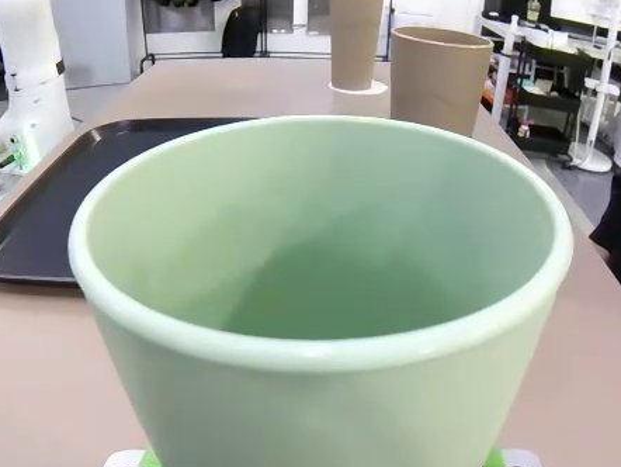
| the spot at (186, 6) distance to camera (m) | 3.61 |
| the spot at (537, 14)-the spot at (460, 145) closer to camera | spot at (460, 145) |
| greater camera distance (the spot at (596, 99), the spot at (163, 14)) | spot at (163, 14) |
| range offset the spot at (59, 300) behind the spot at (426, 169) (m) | 0.22 |
